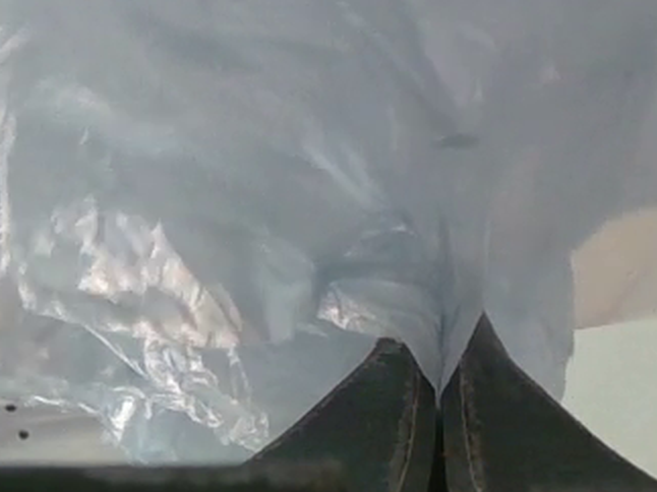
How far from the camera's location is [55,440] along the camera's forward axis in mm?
537

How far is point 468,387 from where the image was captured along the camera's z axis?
9.6 cm

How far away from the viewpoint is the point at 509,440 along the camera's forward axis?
0.081m

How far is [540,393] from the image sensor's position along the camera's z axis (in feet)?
0.309

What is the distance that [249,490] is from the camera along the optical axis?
0.112 feet

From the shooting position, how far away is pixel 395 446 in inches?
3.21

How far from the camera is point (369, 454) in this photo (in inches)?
3.15

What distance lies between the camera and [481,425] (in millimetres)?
86

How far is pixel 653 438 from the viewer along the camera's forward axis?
1.700ft
